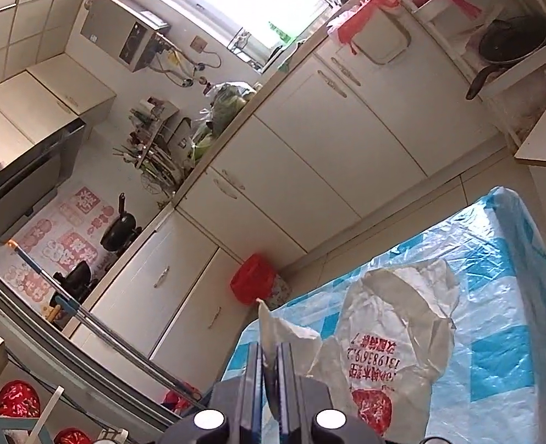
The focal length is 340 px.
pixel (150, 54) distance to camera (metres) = 1.8
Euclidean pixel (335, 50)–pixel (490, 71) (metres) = 0.5
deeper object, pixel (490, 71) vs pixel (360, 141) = pixel (360, 141)
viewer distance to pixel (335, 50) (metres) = 1.1
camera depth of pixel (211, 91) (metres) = 1.5
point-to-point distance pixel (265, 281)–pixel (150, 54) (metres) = 1.5
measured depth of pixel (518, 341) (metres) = 0.2
